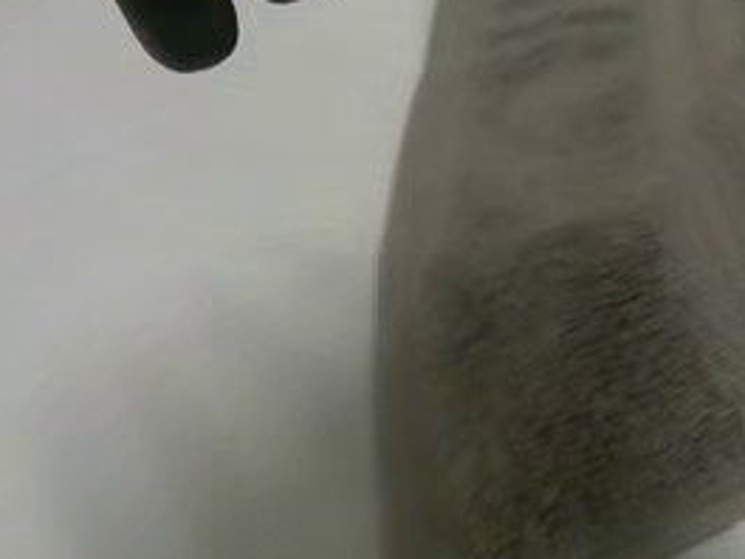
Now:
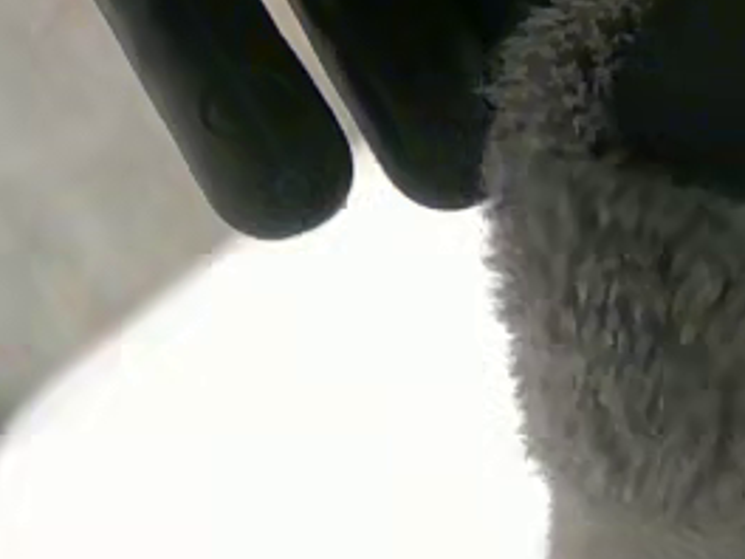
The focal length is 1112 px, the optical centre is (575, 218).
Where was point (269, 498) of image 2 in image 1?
out of view
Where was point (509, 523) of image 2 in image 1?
out of view
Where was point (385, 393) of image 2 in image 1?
out of view
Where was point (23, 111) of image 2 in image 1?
out of view
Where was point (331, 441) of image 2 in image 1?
out of view
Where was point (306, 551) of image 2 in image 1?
out of view
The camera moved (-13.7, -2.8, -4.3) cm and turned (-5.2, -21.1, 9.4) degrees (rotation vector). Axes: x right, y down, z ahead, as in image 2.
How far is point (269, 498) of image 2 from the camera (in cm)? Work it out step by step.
In image 1: out of view, so can't triangulate
Depth ≈ 49.8 cm
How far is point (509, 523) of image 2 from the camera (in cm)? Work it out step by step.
In image 1: out of view, so can't triangulate
Depth ≈ 39.5 cm
